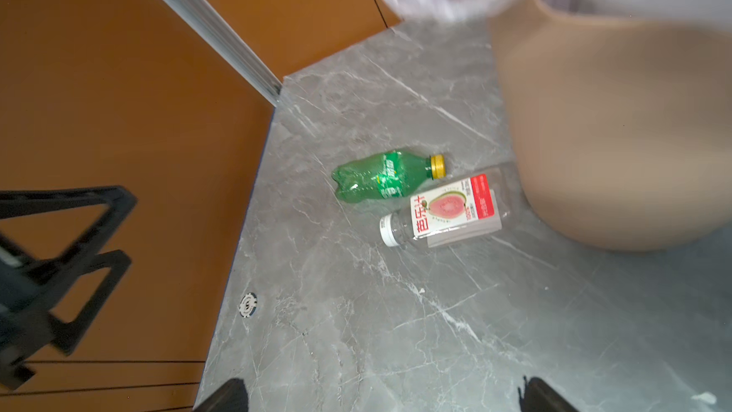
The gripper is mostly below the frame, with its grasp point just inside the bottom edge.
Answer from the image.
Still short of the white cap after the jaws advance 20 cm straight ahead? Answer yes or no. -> Yes
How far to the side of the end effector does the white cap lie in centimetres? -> 0.7 cm right.
